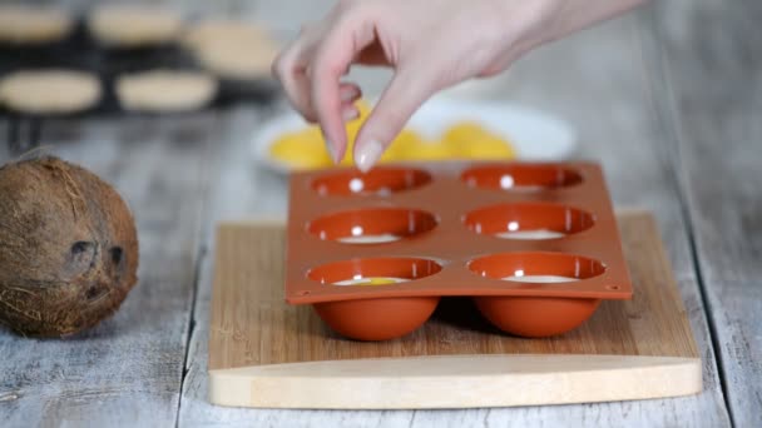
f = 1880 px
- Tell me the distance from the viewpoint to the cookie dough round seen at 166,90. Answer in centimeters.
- 136.7 cm.
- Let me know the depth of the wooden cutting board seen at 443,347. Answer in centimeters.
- 96.1 cm.
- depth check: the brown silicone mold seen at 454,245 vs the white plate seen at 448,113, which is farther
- The white plate.
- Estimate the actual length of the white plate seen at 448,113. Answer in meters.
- 0.219 m.
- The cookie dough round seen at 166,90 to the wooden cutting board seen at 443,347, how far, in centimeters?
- 47.4 cm.
